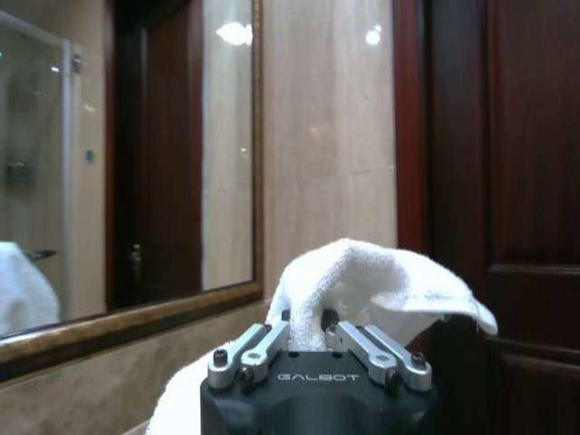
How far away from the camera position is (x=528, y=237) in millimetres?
679

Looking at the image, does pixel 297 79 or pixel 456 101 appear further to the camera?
pixel 297 79

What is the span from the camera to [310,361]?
0.457ft

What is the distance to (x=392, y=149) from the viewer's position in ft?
2.525

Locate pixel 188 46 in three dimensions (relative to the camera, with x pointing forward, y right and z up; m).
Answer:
(0.816, -0.287, 0.358)

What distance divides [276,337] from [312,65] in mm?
872

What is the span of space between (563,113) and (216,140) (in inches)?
39.84

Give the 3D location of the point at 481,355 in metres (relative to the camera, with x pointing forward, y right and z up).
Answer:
(0.721, 0.469, -0.255)

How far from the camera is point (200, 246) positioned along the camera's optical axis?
1.081 metres

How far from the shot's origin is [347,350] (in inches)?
6.19

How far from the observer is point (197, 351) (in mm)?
674

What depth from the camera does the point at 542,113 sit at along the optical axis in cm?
67.4

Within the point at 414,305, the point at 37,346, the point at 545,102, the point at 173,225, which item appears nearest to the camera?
the point at 414,305

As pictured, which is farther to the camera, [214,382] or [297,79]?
[297,79]

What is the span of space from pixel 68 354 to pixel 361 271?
1.653ft

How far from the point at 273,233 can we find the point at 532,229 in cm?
67.4

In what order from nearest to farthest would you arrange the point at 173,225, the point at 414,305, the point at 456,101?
the point at 414,305
the point at 456,101
the point at 173,225

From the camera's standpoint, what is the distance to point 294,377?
0.126 meters

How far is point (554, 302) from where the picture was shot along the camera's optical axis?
0.651m

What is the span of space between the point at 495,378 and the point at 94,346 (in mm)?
862

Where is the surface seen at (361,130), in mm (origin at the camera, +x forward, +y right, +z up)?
(822, 192, 186)

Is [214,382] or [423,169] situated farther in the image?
[423,169]

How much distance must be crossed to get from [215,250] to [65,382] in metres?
0.645
